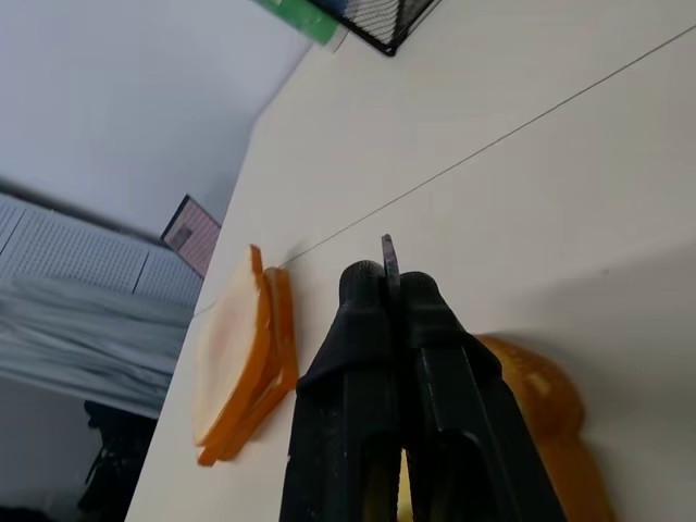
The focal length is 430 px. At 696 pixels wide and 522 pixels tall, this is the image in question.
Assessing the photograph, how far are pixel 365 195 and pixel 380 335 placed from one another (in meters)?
0.22

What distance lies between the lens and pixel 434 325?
0.07 metres

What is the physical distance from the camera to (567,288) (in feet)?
0.43

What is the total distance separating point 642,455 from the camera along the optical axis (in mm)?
99

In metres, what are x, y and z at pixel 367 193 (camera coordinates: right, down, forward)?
(0.015, -0.045, 0.282)

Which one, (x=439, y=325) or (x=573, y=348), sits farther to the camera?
(x=573, y=348)

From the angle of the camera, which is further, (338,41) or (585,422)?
(338,41)

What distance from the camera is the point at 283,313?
11.91 inches

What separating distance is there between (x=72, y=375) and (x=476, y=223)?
1408mm

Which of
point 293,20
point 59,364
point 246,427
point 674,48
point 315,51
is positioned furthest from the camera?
point 59,364

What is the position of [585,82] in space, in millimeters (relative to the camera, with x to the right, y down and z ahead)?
(89, -67, 156)

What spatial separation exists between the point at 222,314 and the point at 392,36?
10.00 inches

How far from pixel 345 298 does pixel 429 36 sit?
271 mm

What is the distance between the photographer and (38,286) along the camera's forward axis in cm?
126.5

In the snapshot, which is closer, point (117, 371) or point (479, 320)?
point (479, 320)

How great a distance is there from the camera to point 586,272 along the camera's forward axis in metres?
0.13

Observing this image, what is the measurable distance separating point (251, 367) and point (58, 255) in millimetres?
1364

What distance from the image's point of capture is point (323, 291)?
0.28 m

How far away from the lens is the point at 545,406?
106mm

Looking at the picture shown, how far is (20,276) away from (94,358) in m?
0.32

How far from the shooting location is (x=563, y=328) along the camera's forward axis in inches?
4.99

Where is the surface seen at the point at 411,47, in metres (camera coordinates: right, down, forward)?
(0.050, -0.157, 0.310)

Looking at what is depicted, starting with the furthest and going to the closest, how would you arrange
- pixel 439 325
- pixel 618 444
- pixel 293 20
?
pixel 293 20 > pixel 618 444 > pixel 439 325
